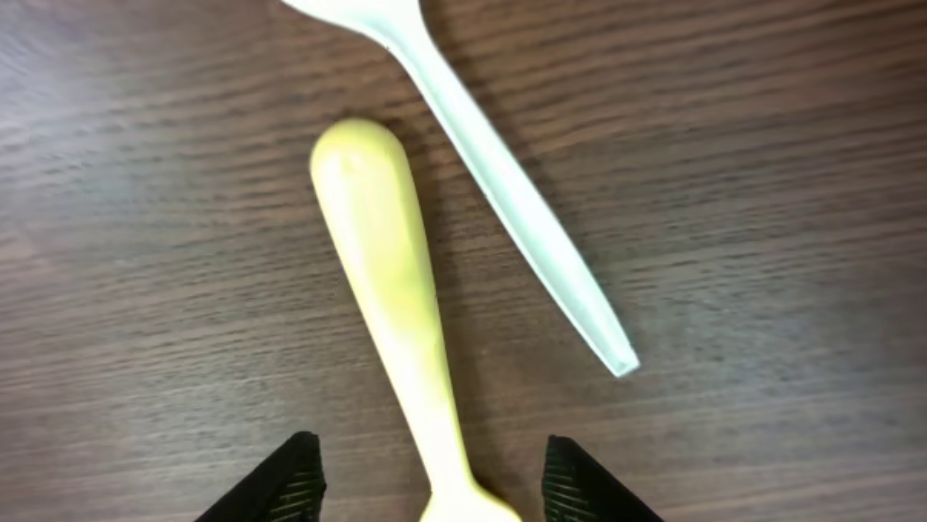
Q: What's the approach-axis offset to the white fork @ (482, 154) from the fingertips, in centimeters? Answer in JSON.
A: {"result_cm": 4.7}
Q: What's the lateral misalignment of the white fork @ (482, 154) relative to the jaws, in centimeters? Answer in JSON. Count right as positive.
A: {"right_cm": 1.2}
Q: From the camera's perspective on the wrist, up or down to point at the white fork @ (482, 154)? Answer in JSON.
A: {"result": "up"}
